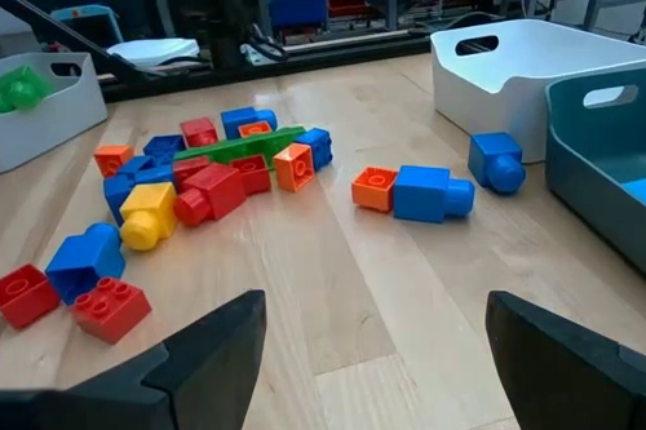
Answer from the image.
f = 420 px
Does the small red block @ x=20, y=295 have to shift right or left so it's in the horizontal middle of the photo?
right
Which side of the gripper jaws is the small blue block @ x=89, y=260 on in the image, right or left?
left
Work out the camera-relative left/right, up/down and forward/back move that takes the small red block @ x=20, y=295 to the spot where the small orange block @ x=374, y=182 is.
right: 23.6 centimeters, up: 8.2 centimeters and forward: 7.5 centimeters
